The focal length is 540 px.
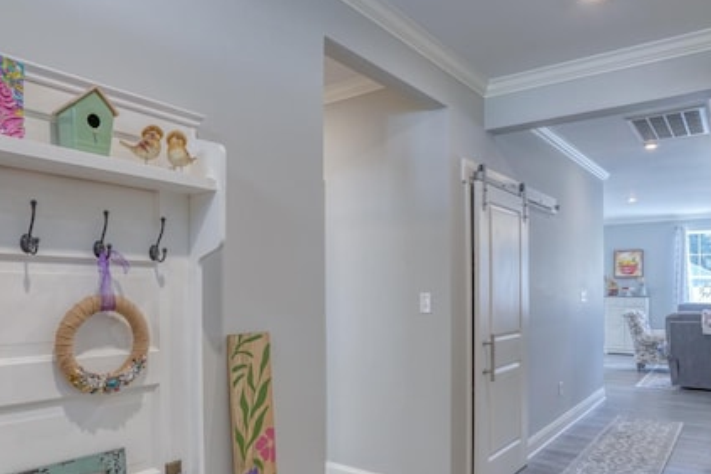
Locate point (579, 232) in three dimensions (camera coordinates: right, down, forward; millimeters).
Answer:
(2307, -35, 5585)

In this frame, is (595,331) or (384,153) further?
(595,331)

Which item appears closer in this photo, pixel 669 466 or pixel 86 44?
pixel 86 44

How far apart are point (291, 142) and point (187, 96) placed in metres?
0.49

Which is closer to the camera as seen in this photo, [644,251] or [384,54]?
[384,54]

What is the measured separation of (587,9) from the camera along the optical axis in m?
2.71

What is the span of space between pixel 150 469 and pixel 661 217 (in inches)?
430

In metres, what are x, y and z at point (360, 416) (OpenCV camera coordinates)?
(0.03, 1.18, 3.50)

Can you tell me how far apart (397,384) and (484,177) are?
4.65 feet

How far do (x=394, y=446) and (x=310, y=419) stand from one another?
4.43 ft

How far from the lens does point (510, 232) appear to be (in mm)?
3805

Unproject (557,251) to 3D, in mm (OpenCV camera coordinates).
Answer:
(1861, 139, 4984)

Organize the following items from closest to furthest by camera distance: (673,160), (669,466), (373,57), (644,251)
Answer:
(373,57)
(669,466)
(673,160)
(644,251)

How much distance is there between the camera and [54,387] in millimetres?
1376

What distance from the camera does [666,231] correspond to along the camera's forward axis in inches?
413

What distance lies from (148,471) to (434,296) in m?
2.03

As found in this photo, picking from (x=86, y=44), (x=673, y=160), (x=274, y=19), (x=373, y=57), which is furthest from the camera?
(x=673, y=160)

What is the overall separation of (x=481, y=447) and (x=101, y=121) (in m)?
2.89

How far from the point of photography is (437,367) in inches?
126

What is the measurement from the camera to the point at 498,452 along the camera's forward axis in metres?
3.54

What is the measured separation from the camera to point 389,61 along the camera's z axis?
280 cm

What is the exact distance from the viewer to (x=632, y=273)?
10.7 meters

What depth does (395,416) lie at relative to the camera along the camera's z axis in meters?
3.34
